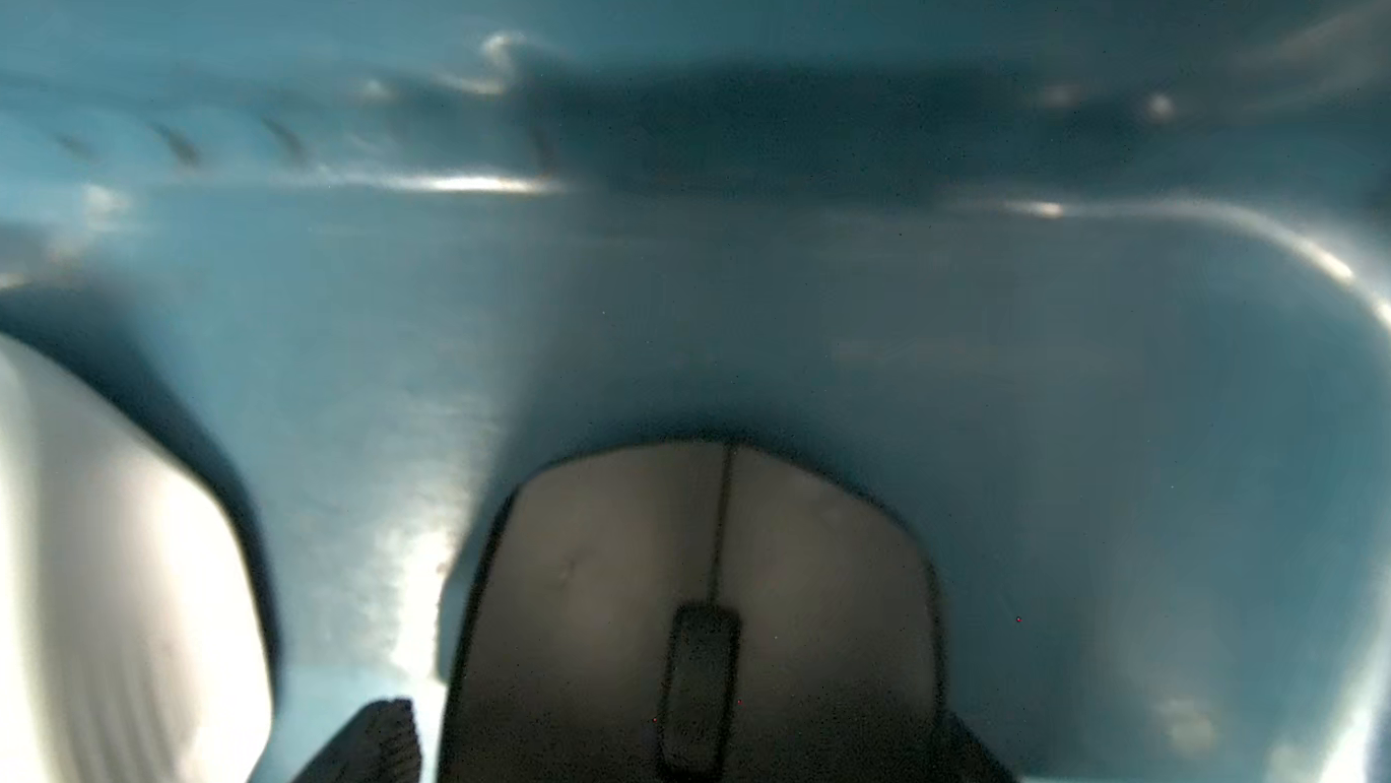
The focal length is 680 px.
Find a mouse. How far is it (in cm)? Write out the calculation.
Pixel: (700, 689)
Edges: (446, 705), (942, 705)
Size in pixels = 942 - 446 = 496 px
Physical size ~ 5.9 cm
Depth = focal length * physical size / size in pixels = 680 * 5.9 / 496 = 8.1 cm
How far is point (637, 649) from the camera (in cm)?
8.0
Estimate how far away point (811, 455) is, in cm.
8.5
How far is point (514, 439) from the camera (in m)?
0.090
